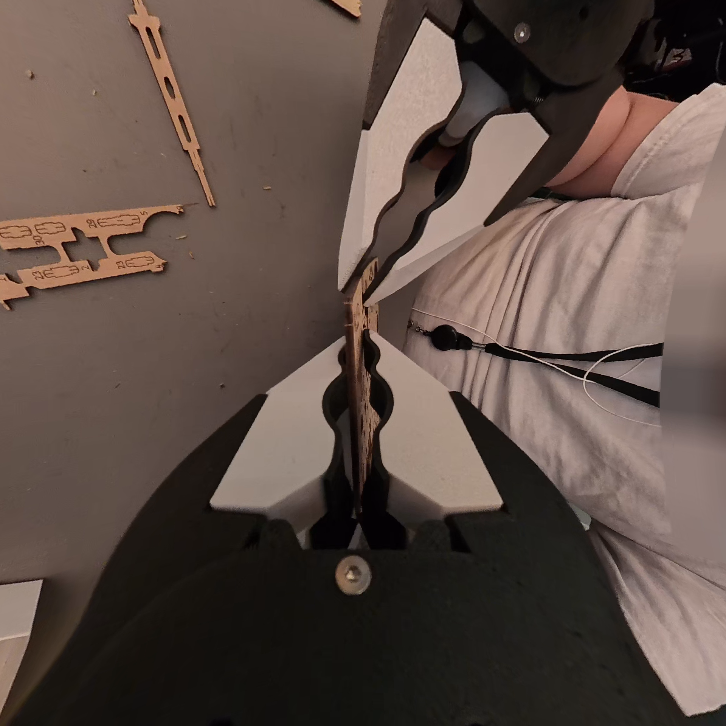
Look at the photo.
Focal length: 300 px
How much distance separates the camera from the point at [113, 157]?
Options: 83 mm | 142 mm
142 mm
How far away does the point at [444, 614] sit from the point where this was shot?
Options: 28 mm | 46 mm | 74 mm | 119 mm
46 mm
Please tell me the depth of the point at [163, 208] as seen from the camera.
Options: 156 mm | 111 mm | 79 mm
156 mm
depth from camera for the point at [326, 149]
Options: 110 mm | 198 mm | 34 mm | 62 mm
198 mm
